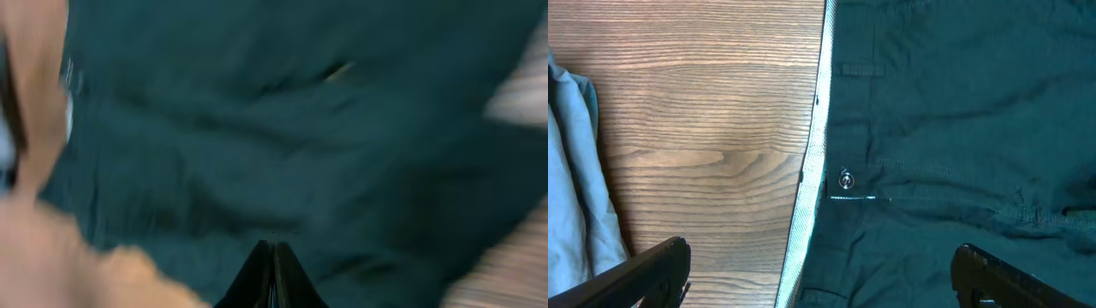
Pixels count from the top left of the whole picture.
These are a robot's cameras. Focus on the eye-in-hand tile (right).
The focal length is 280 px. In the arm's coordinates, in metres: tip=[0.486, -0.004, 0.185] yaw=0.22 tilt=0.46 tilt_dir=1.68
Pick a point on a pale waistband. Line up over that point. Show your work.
Pale waistband: at (809, 188)
Going straight down, the gripper lands at: (811, 187)
Gap right in the picture ≈ -0.002 m
Gap up in the picture ≈ -0.001 m
Picture right, in the arm's axes = (cos(yaw), sin(yaw)) = (cos(0.22), sin(0.22)) = (0.976, 0.218)
Picture up, in the arm's axes = (-sin(yaw), cos(yaw)) = (-0.218, 0.976)
Move = gap right × picture right + gap up × picture up = -0.002 × (0.976, 0.218) + (-0.001) × (-0.218, 0.976) = (-0.002, -0.001) m
Goal = tip + move = (0.486, -0.004) + (-0.002, -0.001) = (0.484, -0.005) m
Distance to move = √((-0.002)² + (-0.001)²) = 0.002 m
Already lined up (within 0.02 m)? 0.002 < 0.02, so yes
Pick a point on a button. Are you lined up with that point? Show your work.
Button: at (846, 180)
Going straight down, the gripper lands at: (811, 187)
Gap right in the picture ≈ 0.036 m
Gap up in the picture ≈ 0.008 m
Picture right, in the arm's axes = (cos(yaw), sin(yaw)) = (cos(0.22), sin(0.22)) = (0.976, 0.218)
Picture up, in the arm's axes = (-sin(yaw), cos(yaw)) = (-0.218, 0.976)
Move = gap right × picture right + gap up × picture up = 0.036 × (0.976, 0.218) + 0.008 × (-0.218, 0.976) = (0.033, 0.016) m
Goal = tip + move = (0.486, -0.004) + (0.033, 0.016) = (0.519, 0.012) m
Distance to move = √(0.033² + 0.016²) = 0.037 m
Lined up (within 0.02 m)? 0.037 ≥ 0.02, so no
